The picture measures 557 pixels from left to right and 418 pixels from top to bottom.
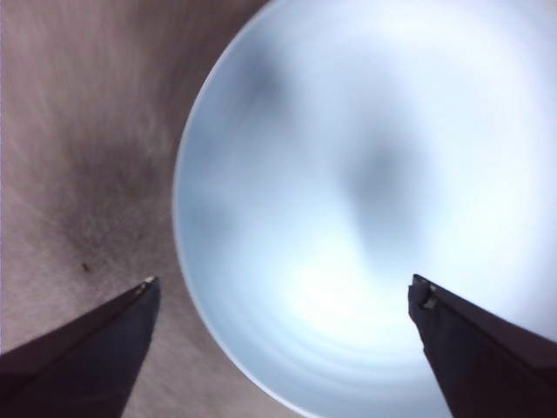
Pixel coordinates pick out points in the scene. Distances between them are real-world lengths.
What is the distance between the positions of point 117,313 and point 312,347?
4.40 inches

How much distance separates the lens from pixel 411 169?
194mm

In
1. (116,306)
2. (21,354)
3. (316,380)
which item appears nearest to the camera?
(21,354)

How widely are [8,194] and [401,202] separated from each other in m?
0.191

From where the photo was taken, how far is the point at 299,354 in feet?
0.617

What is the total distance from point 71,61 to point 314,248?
0.148m

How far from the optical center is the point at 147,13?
19.1 cm

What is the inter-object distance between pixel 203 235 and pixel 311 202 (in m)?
0.054

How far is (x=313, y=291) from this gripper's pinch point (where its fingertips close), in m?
0.065

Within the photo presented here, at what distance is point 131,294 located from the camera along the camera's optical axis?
11.6 centimetres

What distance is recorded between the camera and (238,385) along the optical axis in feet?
0.648

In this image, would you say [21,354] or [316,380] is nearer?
[21,354]

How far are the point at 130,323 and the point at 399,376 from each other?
13.9cm

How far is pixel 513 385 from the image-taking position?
8.3 cm

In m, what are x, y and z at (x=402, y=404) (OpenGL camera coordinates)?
(0.055, -0.092, -0.187)

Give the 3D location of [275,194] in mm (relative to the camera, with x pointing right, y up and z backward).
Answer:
(-5, 7, -192)

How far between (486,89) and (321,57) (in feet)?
0.265

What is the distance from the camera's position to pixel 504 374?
0.283 feet

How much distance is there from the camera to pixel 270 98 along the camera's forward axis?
0.186m

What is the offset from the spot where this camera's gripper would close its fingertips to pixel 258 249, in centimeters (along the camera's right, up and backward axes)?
(-1.3, 0.7, -6.0)

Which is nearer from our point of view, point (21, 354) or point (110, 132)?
point (21, 354)

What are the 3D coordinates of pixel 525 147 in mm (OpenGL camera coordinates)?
(117, 30, -194)

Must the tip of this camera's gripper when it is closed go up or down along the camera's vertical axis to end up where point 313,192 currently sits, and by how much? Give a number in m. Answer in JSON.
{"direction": "up", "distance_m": 0.035}

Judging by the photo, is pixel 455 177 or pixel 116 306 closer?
pixel 116 306

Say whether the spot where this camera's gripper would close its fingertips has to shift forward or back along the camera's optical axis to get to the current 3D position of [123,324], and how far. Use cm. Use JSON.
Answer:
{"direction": "back", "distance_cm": 2.7}

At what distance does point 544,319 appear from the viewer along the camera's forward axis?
191mm

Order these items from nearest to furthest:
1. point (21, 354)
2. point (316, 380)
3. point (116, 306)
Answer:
point (21, 354) → point (116, 306) → point (316, 380)
